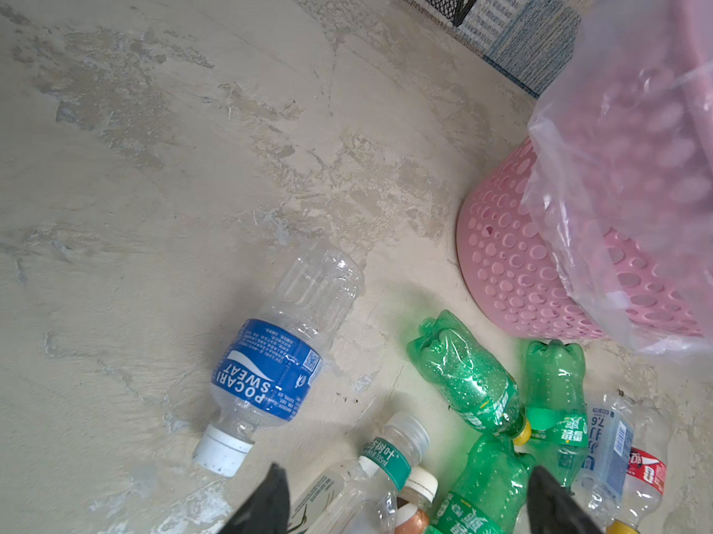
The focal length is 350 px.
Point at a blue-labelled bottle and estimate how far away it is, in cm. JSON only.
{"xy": [266, 370], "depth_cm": 22.6}
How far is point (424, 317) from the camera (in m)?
0.368
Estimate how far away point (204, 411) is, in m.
0.259
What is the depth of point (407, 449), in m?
0.284
